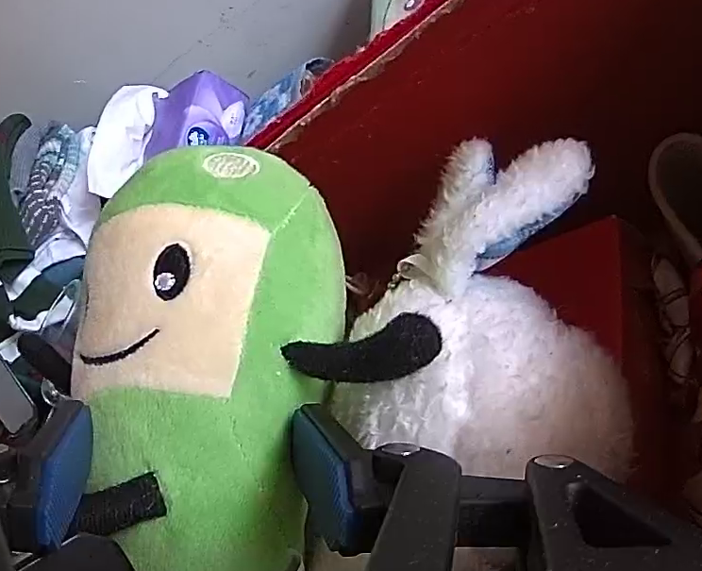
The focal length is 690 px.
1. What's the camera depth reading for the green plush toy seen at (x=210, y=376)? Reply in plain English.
14.5 centimetres from the camera.
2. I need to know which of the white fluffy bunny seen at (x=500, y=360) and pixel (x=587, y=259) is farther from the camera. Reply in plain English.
Pixel (x=587, y=259) is the farther one.
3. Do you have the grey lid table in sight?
no
